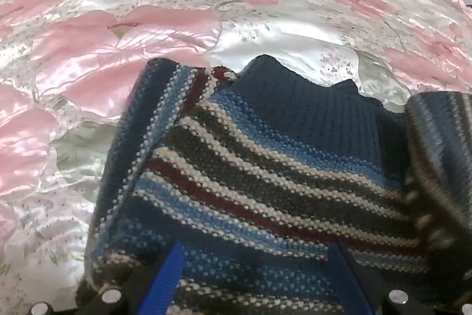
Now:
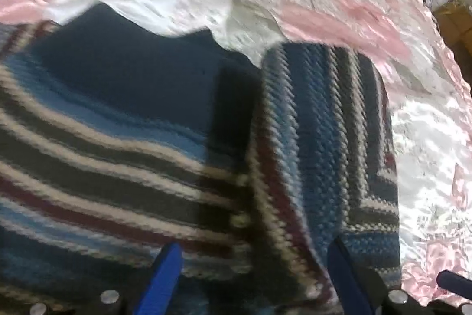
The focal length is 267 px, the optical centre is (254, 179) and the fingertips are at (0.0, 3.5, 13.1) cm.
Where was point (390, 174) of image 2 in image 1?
out of view
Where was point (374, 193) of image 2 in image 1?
out of view
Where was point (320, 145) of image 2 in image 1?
[458, 169]
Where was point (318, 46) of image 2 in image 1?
[442, 94]
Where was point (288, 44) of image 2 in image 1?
[424, 94]
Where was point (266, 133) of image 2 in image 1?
[426, 163]
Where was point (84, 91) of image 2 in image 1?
[286, 132]
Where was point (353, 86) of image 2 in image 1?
[470, 123]
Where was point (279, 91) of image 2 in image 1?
[428, 132]
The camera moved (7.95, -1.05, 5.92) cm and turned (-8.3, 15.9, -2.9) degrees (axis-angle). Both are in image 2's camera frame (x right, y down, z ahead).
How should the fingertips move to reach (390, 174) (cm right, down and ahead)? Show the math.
Same point in image 1: out of view, so can't triangulate
Estimated depth ≈ 18.1 cm
Right of the camera ≈ 10.2 cm
Down from the camera ≈ -0.4 cm
Offset = (right, down, depth) − fingertips = (10.2, -0.4, 18.1) − (0.0, 3.5, 13.1) = (10.2, -3.9, 5.0) cm
Would the fingertips close on that exact spot? no
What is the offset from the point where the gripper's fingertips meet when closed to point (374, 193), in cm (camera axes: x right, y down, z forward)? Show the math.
Same point in image 1: out of view, so can't triangulate
Estimated depth ≈ 17.0 cm
Right of the camera ≈ 8.2 cm
Down from the camera ≈ 0.9 cm
Offset = (right, down, depth) − fingertips = (8.2, 0.9, 17.0) − (0.0, 3.5, 13.1) = (8.2, -2.6, 3.9) cm
Would the fingertips close on that exact spot? no
